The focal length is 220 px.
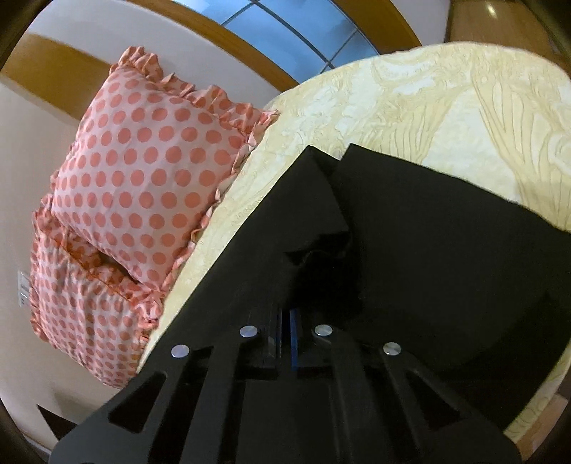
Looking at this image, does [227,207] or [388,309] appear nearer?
[388,309]

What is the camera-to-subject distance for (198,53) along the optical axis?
0.401m

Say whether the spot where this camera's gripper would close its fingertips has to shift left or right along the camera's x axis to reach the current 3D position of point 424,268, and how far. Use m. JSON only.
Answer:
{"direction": "right", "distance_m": 0.070}

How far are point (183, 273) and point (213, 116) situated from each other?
29.4 centimetres

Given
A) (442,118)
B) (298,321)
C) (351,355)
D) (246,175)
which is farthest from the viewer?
(246,175)

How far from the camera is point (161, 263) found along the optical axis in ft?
1.232

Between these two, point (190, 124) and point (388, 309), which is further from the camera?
point (190, 124)

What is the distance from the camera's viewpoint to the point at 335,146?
7.23 inches

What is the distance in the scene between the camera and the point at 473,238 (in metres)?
0.074

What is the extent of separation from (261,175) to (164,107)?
0.244 metres

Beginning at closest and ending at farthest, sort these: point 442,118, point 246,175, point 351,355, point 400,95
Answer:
point 351,355, point 442,118, point 400,95, point 246,175

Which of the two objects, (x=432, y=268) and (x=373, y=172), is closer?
(x=432, y=268)

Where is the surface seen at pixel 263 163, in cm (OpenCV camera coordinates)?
(-2.9, -9.4, 28.6)

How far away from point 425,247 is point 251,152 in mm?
317

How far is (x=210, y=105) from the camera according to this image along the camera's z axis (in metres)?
0.373

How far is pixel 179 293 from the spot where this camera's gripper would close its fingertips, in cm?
29.0

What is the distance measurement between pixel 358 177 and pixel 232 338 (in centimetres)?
12.1

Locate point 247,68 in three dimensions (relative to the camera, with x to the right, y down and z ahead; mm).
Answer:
(-105, -460, 481)

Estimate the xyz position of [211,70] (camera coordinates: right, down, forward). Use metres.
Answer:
(-0.196, -0.431, 0.438)

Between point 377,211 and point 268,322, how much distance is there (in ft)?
0.292

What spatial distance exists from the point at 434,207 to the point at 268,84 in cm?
61.1

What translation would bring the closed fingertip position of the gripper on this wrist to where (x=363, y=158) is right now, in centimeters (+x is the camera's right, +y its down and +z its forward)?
(5.2, -8.7, 0.7)

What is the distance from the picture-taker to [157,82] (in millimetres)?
337

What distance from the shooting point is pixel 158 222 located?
13.65 inches

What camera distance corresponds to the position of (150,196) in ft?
1.078

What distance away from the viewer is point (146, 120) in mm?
297

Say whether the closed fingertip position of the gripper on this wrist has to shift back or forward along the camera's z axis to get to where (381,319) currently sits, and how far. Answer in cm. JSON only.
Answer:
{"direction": "back", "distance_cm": 2.5}
